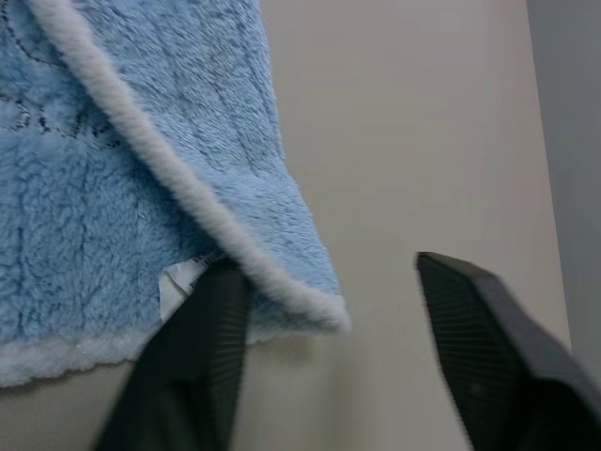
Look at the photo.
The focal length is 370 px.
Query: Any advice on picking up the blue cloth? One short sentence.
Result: Pinch a folded edge and lift slowly, since it's soft and can unfold.
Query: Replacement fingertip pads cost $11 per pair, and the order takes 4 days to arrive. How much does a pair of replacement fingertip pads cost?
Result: A pair costs $11.
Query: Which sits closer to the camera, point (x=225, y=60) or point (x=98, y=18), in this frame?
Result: point (x=98, y=18)
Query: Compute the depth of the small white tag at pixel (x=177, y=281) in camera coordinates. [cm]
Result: 9.1
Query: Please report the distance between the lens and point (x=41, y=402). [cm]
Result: 8.1
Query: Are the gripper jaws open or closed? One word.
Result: Open
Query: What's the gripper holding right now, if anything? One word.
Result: Nothing
